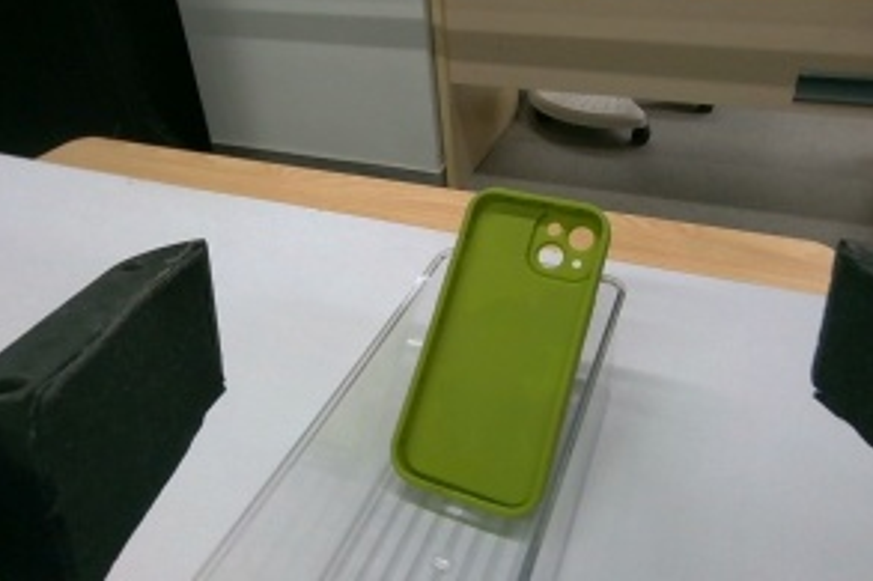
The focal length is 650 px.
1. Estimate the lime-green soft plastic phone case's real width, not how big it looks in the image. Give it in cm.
7.4
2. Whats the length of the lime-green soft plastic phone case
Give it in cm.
15.1
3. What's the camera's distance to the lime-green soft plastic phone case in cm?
31.0
